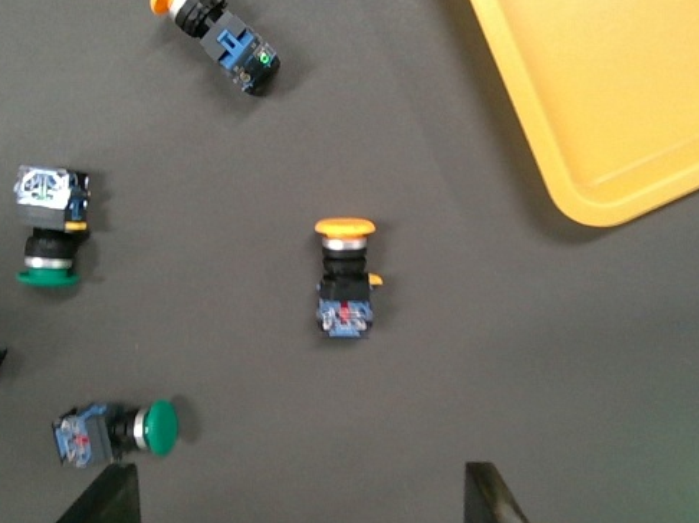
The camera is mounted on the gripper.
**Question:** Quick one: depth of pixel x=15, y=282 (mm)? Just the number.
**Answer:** 387

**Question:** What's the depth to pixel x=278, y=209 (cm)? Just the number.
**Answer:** 38.1

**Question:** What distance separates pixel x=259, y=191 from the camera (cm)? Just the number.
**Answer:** 37.9

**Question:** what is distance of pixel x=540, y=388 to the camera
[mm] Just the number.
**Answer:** 401

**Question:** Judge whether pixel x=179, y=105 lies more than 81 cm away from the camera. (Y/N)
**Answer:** N

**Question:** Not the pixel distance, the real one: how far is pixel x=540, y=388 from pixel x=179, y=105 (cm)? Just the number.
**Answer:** 31.9

